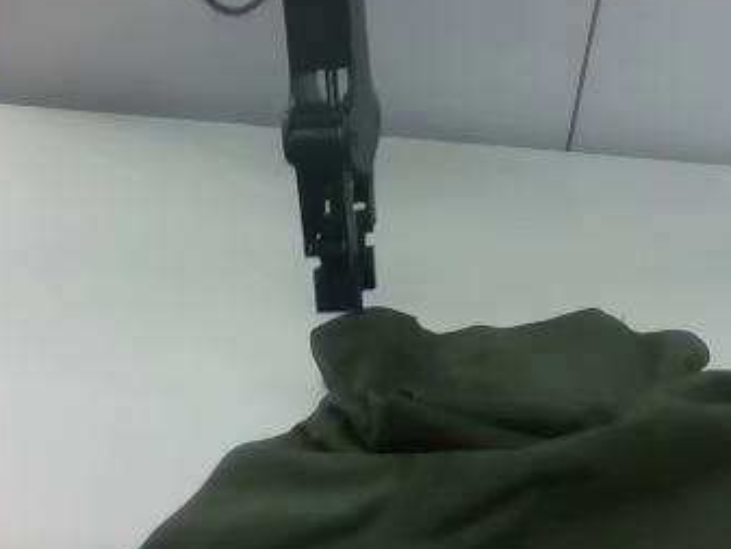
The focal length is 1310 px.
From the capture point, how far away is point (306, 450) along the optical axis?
488 millimetres

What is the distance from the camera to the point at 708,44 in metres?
0.85

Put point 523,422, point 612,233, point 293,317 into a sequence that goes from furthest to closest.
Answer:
point 612,233 → point 293,317 → point 523,422

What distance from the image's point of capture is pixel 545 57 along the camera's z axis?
84.5cm

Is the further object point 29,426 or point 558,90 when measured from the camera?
point 558,90

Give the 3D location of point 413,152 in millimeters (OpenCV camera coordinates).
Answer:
(30, -77, 829)

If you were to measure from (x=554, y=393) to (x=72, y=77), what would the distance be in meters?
0.44

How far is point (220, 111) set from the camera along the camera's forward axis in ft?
2.80

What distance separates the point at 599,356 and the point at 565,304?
0.274 ft

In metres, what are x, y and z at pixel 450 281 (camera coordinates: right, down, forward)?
(0.043, 0.003, 0.662)

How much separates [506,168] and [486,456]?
369 millimetres

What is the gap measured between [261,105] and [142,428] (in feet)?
1.26

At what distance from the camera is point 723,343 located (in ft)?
2.07

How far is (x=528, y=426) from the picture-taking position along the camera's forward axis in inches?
19.72

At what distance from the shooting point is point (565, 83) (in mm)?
855

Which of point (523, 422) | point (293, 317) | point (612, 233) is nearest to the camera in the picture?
point (523, 422)

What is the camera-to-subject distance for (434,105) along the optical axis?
2.815ft

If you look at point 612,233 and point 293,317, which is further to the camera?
point 612,233

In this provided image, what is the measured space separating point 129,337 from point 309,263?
120 mm

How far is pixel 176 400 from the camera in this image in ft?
1.75

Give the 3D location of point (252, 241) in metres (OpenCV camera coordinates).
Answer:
(-0.058, -0.017, 0.680)

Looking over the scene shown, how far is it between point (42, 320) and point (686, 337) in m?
0.29

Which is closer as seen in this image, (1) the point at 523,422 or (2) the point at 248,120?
(1) the point at 523,422
